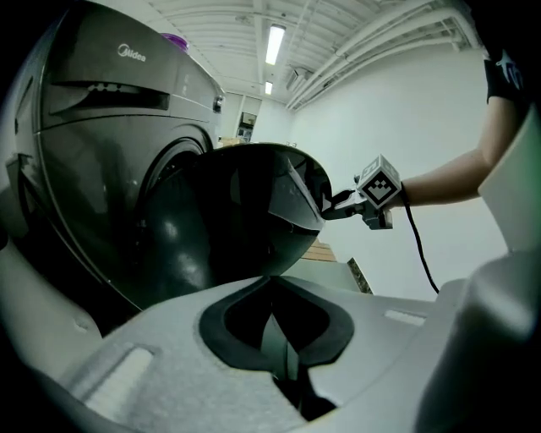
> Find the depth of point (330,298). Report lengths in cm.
Somewhere near 6.4 cm.
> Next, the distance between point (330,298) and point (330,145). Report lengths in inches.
Around 89.8 in.
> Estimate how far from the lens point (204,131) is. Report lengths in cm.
Estimated at 33.4 cm.
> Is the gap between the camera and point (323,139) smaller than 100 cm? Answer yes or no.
No.
